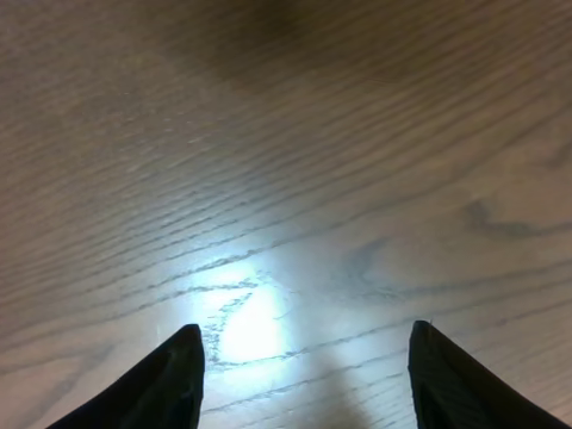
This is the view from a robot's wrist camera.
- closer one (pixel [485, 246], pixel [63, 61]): pixel [63, 61]
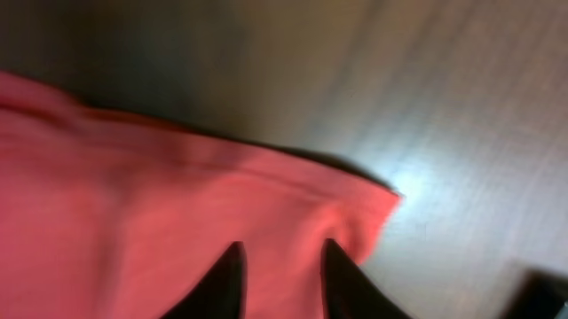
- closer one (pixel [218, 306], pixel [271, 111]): pixel [218, 306]
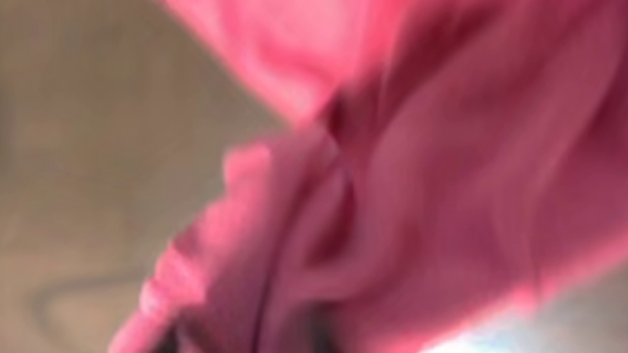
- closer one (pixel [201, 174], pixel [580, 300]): pixel [580, 300]
